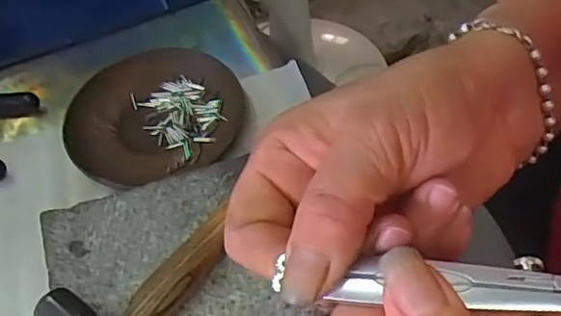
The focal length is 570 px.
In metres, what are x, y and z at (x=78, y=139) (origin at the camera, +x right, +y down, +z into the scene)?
(-0.133, -0.012, 0.373)

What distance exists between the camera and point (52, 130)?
0.388 meters

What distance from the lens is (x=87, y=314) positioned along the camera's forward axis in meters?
0.234

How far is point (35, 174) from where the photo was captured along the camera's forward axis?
14.59 inches

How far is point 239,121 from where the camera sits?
38.0 cm

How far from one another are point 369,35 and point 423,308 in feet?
3.900

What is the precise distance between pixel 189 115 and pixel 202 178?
4.10 inches

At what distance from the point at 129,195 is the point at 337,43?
1.063 m

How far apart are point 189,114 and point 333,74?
760mm

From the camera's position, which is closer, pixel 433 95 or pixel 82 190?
pixel 433 95

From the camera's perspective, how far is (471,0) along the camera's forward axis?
1.241 metres

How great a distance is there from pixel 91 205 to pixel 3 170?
12.1cm

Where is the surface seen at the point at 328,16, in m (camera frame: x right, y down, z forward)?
(0.110, -0.325, 1.307)

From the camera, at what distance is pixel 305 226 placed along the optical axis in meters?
0.169

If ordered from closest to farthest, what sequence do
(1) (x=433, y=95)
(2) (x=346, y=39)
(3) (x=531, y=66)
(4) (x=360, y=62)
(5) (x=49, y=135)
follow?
(1) (x=433, y=95) → (3) (x=531, y=66) → (5) (x=49, y=135) → (4) (x=360, y=62) → (2) (x=346, y=39)

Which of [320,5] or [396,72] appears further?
[320,5]

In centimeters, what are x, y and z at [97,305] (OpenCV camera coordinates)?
(-8.2, 6.6, 25.4)

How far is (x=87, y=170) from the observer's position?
35.7 centimetres

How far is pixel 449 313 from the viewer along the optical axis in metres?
0.148

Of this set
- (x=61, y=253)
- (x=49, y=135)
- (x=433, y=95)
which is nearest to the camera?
(x=433, y=95)

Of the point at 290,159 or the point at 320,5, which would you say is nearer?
the point at 290,159

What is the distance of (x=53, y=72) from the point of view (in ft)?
1.425

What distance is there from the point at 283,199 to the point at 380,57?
105.2 centimetres
